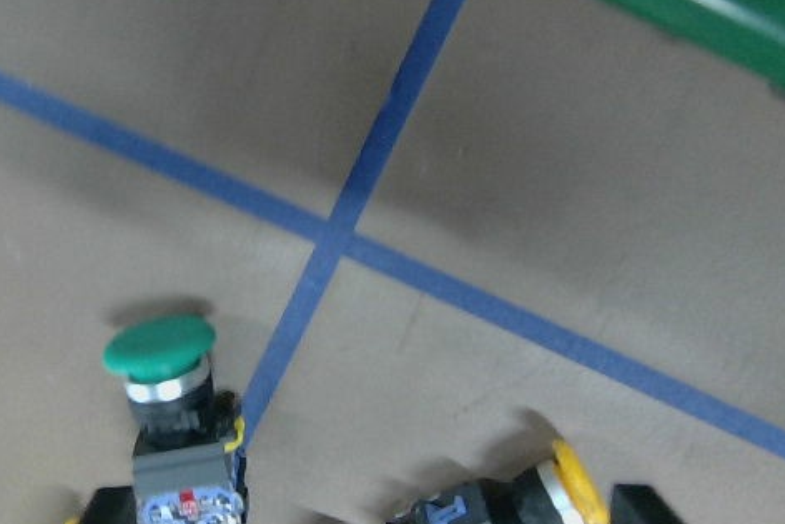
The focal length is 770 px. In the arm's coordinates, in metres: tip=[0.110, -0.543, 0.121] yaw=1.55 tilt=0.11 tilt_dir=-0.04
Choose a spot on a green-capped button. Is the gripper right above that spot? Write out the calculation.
Green-capped button: pixel (155, 350)
Going straight down, the gripper lands at: (351, 303)
Offset right in the picture ≈ -0.070 m
Offset up in the picture ≈ -0.011 m
Picture right, in the arm's axes = (cos(yaw), sin(yaw)) = (cos(1.55), sin(1.55)) = (0.021, 1.000)
Picture up, in the arm's axes = (-sin(yaw), cos(yaw)) = (-1.000, 0.021)
Move = offset right × picture right + offset up × picture up = -0.070 × (0.021, 1.000) + (-0.011) × (-1.000, 0.021) = (0.010, -0.070) m
New position = tip + move = (0.110, -0.543) + (0.010, -0.070) = (0.120, -0.613) m
Distance to move = √(0.010² + (-0.070)²) = 0.071 m
Lined up (within 0.02 m)? 0.071 ≥ 0.02, so no
